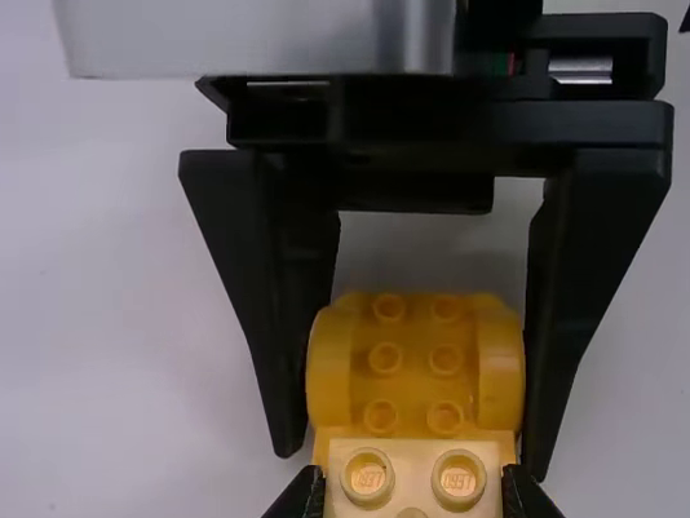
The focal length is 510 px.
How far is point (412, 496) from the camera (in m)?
0.091
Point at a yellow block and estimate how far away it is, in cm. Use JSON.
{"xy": [401, 364], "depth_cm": 13.3}
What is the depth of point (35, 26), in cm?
28.1
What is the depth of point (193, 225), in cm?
19.6
